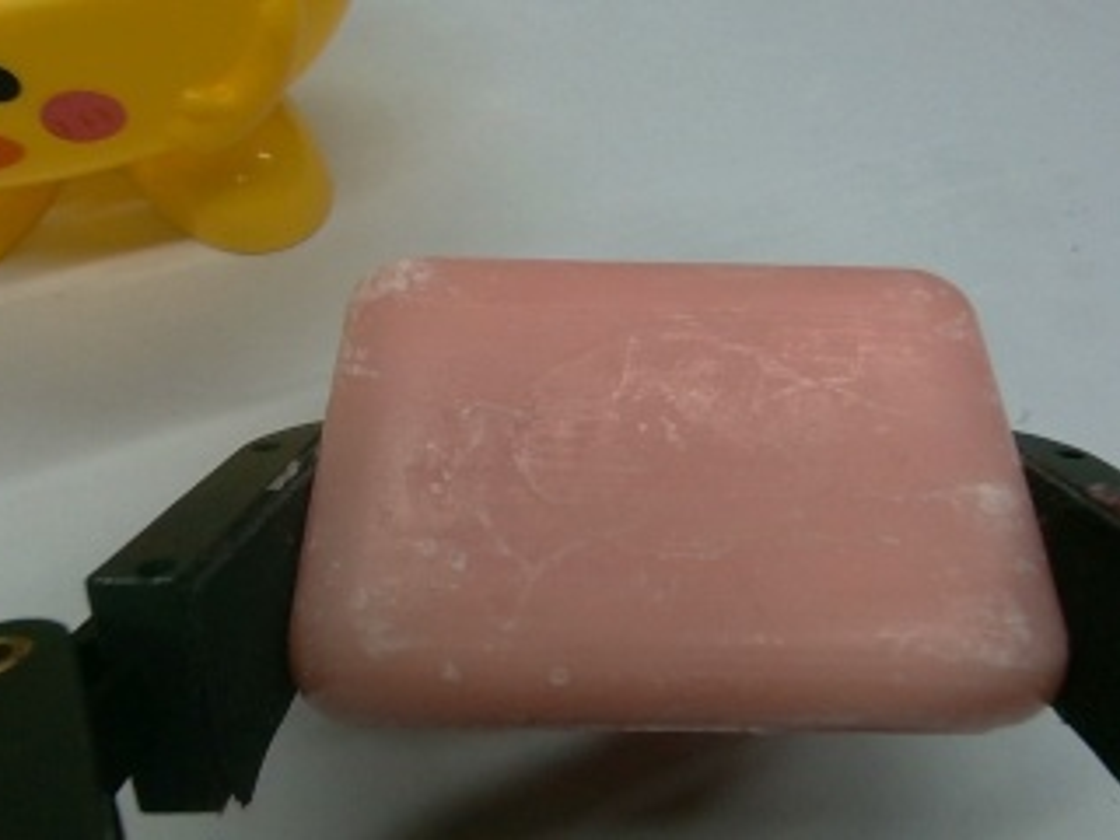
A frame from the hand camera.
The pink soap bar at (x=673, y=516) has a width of 49 mm.
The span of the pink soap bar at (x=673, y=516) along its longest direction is 71 mm.
